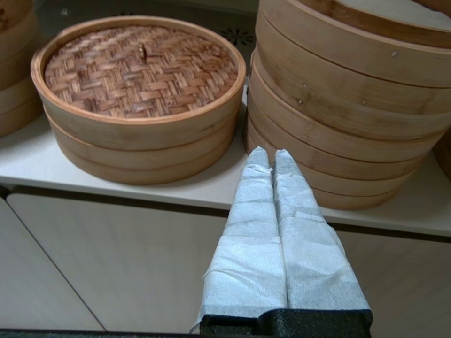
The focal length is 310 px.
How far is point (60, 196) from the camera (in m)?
0.407
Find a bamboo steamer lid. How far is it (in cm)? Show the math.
Position in the image: (139, 75)
Edge pixels: (34, 83), (243, 83)
Apparent size = 243 - 34 = 209 px
Real size: about 24.1 cm
Distance = focal length * real size / apparent size = 310 * 24.1 / 209 = 35.7 cm
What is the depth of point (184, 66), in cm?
40.5
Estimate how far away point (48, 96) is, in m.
0.331
